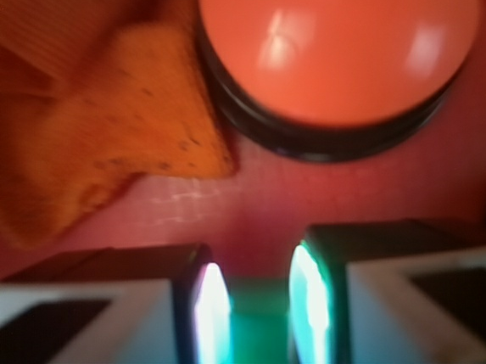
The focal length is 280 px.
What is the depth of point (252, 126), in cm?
8.3
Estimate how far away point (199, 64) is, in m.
0.09
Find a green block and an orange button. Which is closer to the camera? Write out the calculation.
Green block: pixel (259, 327), depth ≈ 9.4 cm
Orange button: pixel (340, 34), depth ≈ 6.3 cm
Compare the depths: 6.3 < 9.4
Closer: orange button
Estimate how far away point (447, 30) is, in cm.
6.1
